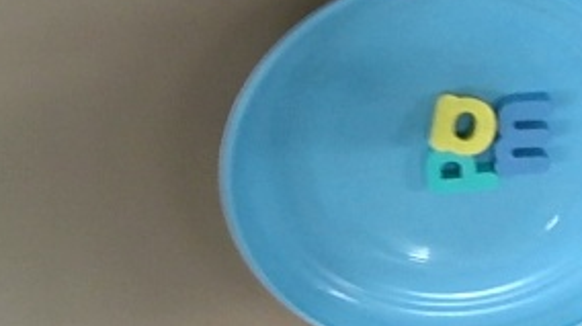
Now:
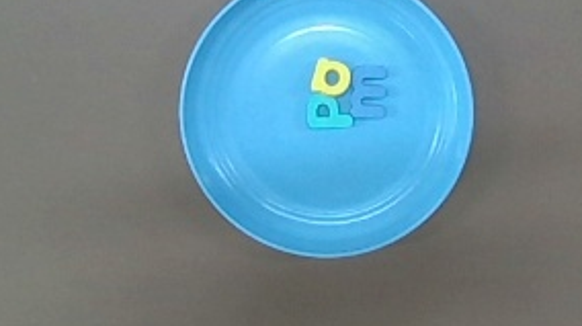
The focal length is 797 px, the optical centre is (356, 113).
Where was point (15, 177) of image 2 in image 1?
out of view
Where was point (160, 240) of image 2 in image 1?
out of view
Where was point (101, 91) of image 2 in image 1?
[91, 160]
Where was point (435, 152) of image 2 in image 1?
out of view
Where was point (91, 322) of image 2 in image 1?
out of view
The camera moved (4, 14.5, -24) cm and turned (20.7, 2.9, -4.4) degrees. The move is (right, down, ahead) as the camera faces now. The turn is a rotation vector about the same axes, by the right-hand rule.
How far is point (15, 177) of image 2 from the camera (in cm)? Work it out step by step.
In image 1: out of view, so can't triangulate
Estimated depth ≈ 55.8 cm
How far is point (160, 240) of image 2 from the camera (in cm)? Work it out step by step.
In image 1: out of view, so can't triangulate
Estimated depth ≈ 56.7 cm
